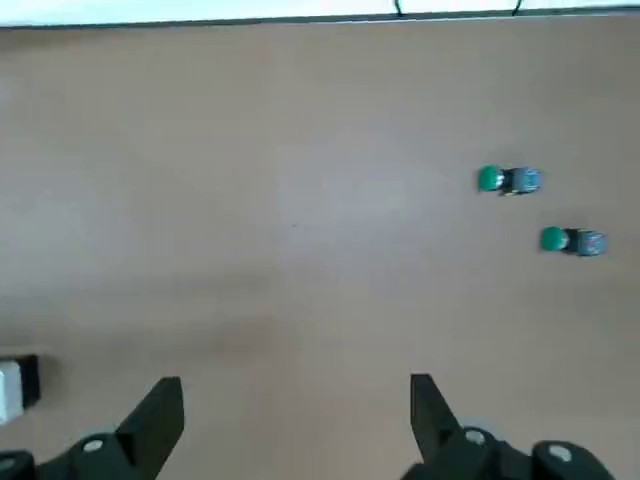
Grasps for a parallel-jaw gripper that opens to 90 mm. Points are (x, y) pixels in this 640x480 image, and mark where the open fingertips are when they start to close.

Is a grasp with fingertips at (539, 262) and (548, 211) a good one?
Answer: No

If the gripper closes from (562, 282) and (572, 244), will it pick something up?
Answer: No

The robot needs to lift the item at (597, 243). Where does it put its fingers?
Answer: [[568, 260], [580, 223]]

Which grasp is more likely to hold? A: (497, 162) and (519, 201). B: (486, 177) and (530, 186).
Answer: A

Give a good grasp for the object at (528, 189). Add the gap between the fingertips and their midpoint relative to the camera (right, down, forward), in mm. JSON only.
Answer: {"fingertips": [[507, 201], [510, 162]], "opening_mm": 59, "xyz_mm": [283, -91, 581]}

